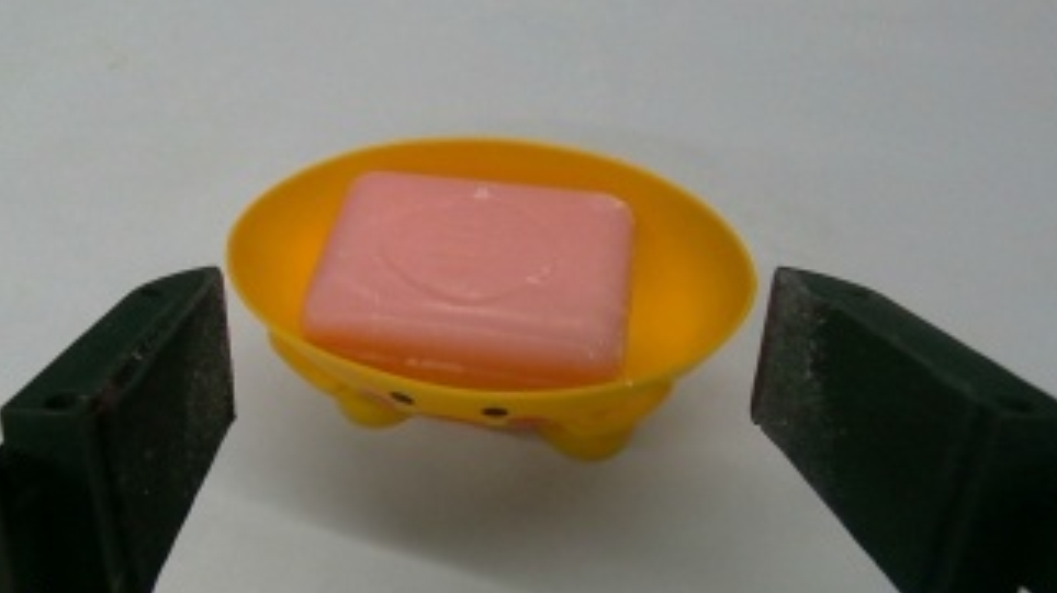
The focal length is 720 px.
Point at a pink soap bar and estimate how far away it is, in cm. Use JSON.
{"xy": [472, 275], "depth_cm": 17.0}
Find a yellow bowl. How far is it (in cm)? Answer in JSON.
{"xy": [693, 271], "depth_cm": 17.7}
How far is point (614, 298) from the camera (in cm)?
16.5
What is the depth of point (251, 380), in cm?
22.5
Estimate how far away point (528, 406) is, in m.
0.15
